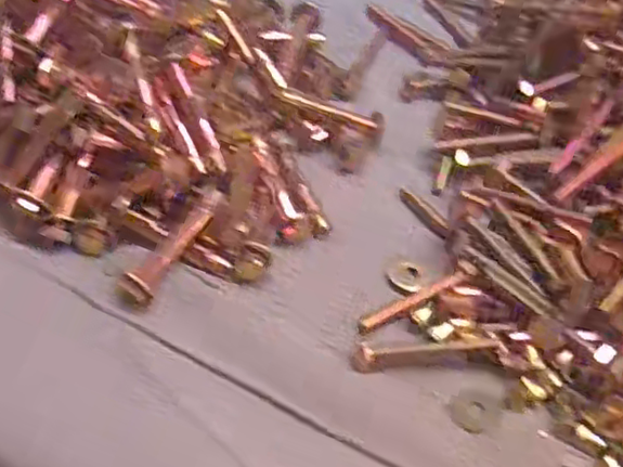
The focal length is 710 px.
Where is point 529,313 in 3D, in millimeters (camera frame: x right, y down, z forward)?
(97, 36, 321)

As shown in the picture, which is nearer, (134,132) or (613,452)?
(613,452)

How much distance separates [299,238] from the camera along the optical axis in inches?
13.75

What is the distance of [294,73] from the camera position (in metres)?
0.417

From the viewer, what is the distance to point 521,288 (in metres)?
0.328

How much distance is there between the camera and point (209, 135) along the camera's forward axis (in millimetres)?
354

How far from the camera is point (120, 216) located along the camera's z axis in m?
0.336

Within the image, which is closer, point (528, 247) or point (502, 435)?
point (502, 435)

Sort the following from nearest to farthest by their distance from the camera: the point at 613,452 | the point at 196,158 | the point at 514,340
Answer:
the point at 613,452 → the point at 514,340 → the point at 196,158

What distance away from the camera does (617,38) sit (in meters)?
0.381

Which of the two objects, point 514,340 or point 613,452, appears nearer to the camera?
point 613,452

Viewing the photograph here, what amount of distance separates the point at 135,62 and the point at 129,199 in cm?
6.8

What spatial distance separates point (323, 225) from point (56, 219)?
127 millimetres

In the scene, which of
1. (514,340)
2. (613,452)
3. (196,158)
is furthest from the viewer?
(196,158)

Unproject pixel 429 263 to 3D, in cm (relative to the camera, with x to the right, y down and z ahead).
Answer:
(5.8, 1.5, 35.3)

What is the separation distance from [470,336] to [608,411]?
0.205 ft

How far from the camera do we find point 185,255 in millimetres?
331

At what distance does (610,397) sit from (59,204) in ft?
0.845

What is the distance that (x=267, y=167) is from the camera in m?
0.366

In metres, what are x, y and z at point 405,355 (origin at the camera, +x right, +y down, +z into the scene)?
(0.041, 0.053, 0.310)

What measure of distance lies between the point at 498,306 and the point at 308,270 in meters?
0.090

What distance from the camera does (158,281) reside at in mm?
322

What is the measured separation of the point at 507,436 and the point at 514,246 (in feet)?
0.299
